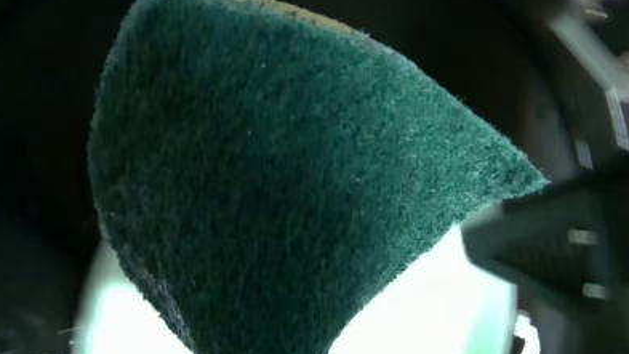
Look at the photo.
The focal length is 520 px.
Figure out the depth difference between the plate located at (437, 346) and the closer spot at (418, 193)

167 millimeters

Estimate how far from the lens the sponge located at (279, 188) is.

76 millimeters

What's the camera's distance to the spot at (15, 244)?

146 millimeters

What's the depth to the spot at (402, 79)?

86 millimeters

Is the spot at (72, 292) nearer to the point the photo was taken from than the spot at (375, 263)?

No

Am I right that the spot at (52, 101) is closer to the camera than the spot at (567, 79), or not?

Yes

